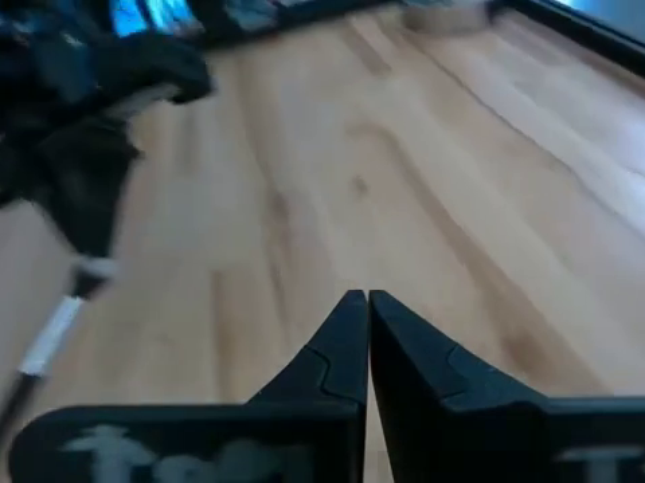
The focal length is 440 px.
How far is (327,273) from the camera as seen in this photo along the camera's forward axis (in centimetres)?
29.4

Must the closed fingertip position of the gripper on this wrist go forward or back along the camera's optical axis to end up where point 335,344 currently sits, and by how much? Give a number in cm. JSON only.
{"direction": "back", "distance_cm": 3.3}

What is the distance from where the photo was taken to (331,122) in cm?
42.4

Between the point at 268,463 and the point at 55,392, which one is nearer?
the point at 268,463

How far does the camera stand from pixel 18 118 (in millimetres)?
241

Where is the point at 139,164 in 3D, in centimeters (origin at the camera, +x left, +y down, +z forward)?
(18.3, -7.7, 43.9)

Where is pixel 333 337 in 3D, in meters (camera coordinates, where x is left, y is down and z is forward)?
(-0.002, 0.017, 0.078)

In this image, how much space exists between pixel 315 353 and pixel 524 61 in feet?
1.533

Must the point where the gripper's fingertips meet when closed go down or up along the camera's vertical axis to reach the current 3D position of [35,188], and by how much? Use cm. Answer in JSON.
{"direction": "up", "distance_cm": 4.7}

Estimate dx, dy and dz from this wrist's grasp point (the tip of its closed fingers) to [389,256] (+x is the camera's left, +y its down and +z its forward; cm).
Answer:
(-3.2, -0.7, 18.3)

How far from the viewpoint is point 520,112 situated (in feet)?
1.236

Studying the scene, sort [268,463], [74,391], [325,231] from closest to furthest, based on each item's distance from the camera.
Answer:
[268,463] < [74,391] < [325,231]

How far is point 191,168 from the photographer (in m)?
0.415

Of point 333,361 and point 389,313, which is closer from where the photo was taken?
point 333,361

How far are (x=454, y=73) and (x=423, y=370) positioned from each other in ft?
1.453

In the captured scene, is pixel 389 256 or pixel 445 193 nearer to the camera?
pixel 389 256

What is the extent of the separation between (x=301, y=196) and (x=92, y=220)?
6.19 inches

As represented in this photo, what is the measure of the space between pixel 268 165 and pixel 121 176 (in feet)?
0.490

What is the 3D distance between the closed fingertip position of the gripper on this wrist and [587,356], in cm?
17.1

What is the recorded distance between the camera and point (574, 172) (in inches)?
12.31

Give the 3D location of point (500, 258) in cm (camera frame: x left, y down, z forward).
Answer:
(-11.3, 1.1, 27.4)

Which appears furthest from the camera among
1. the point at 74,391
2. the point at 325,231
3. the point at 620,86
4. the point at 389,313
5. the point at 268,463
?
the point at 620,86

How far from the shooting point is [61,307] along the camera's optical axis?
318mm

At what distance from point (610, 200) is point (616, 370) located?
5.06 inches

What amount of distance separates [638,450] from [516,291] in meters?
0.237

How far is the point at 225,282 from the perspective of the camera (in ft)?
1.000

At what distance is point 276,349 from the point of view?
260 millimetres
